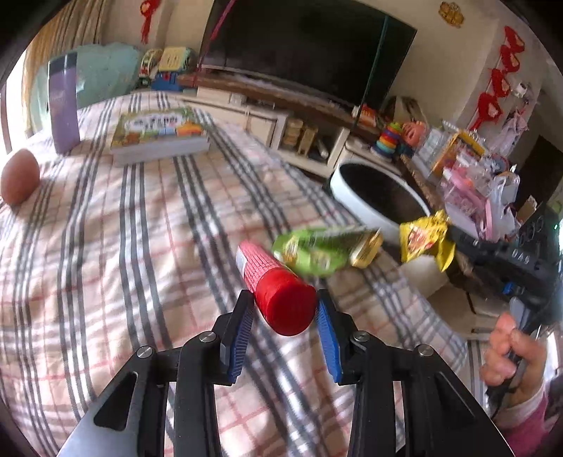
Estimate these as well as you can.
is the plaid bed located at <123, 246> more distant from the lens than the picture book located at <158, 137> Nope
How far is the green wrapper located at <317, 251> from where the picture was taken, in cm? 20.9cm
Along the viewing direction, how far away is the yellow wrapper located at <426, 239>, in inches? 8.6in
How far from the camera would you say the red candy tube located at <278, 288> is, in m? 0.107m
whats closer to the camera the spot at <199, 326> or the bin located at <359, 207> The spot at <199, 326>
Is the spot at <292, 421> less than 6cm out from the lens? Nope
